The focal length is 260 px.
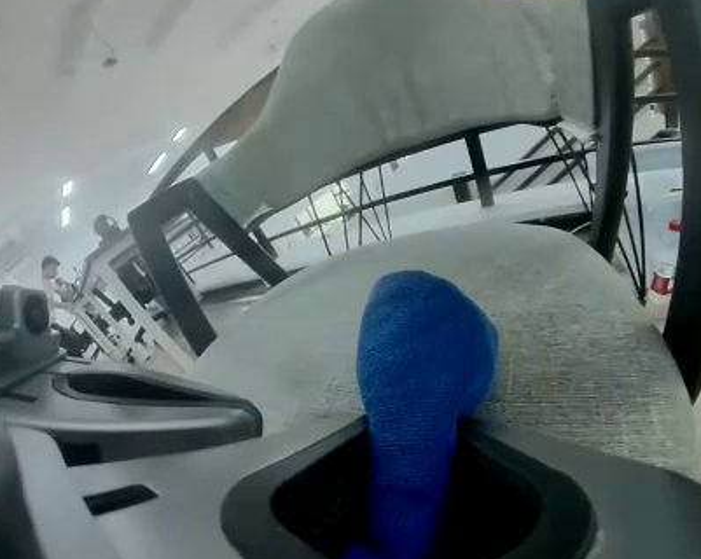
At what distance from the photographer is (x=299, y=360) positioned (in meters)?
0.196

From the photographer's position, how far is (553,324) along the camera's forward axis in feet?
0.380

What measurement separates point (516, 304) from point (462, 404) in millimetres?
90

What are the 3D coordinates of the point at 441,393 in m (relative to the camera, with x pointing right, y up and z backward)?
(0.030, -0.039, -0.082)

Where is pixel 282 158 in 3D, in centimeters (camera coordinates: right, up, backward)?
(-10.8, 18.4, -39.1)

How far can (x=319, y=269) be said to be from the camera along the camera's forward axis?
1.163ft

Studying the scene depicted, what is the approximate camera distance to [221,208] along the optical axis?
0.373m

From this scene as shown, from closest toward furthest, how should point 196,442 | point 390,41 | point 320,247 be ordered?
point 196,442, point 390,41, point 320,247

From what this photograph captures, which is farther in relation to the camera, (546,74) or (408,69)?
(408,69)

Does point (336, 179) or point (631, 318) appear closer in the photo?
point (631, 318)

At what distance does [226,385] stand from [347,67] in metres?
0.416

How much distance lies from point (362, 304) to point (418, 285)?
0.380 feet

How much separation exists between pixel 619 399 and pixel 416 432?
0.089 metres

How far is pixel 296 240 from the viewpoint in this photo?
69.18 inches

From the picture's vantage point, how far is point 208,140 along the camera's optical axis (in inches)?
22.93

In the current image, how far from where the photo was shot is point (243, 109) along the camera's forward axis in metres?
0.496

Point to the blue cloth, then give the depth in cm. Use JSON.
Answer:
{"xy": [418, 365], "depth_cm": 9.1}

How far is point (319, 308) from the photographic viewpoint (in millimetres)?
255
